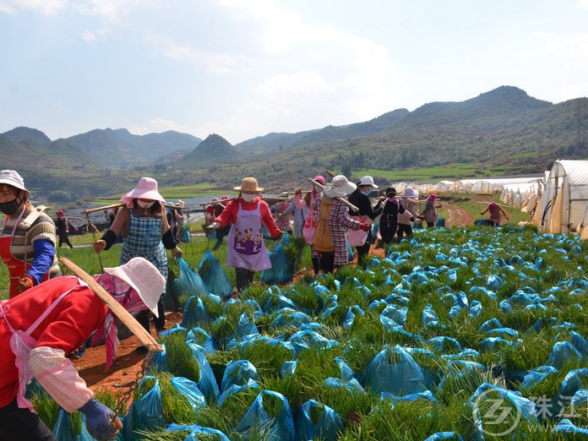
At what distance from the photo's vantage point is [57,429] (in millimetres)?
1773

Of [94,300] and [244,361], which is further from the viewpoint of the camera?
[244,361]

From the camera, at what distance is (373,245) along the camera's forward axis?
11.7 metres

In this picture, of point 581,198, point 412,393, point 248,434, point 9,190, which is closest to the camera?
point 248,434

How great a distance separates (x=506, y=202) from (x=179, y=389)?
38.4 metres

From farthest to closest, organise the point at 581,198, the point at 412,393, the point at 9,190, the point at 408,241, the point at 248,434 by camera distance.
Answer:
the point at 581,198
the point at 408,241
the point at 9,190
the point at 412,393
the point at 248,434

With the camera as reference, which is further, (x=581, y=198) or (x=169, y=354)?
(x=581, y=198)

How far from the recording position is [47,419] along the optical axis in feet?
6.32

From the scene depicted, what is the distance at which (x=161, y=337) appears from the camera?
2601 mm

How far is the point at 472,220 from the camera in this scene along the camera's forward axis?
2402 cm

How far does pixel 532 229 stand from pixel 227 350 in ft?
40.3

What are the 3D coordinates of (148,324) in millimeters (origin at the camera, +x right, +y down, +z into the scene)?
(-1547, 1108, 4099)

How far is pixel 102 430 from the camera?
160 centimetres

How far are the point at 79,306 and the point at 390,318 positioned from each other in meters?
2.14

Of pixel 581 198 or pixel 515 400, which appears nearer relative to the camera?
pixel 515 400

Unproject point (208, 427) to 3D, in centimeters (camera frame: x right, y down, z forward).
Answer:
(-37, 89, 167)

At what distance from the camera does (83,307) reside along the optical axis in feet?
5.74

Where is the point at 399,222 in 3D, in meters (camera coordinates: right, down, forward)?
(2.35, 0.05, 8.81)

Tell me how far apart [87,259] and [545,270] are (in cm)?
1071

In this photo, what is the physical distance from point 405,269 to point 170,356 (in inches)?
149

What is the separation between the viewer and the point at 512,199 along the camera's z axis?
109 feet

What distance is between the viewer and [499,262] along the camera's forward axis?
6.00m

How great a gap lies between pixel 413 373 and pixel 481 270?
3.45 m
